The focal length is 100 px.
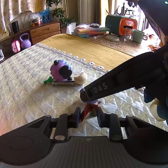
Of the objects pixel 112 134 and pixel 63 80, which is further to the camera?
pixel 63 80

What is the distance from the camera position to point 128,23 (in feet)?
1.560

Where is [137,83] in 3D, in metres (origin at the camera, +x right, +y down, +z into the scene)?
(0.042, -0.001, 0.068)

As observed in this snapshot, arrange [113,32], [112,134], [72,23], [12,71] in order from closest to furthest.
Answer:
[112,134] < [12,71] < [113,32] < [72,23]

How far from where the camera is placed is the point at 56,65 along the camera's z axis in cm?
20.9

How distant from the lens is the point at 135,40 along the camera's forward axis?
1.641ft

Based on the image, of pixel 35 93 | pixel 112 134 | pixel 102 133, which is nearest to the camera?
pixel 112 134

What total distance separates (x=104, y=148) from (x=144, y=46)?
0.603 metres

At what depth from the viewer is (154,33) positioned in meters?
1.858

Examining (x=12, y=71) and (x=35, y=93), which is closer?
(x=35, y=93)

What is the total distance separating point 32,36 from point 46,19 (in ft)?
1.546

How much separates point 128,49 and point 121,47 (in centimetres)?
3.6

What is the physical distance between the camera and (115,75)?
0.076 m

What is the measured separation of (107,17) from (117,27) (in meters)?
0.106

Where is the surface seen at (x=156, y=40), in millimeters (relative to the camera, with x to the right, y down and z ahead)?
(1860, -1162, 1798)

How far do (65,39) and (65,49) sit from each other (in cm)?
15.1

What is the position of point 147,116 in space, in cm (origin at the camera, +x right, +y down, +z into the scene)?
(13.2, 6.6, 16.1)

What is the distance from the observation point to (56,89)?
0.225 metres

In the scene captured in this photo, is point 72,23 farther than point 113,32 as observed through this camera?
Yes

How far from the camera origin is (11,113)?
0.564ft

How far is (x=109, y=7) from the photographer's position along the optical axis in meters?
1.203

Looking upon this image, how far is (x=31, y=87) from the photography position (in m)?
0.229

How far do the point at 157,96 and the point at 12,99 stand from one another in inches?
11.44
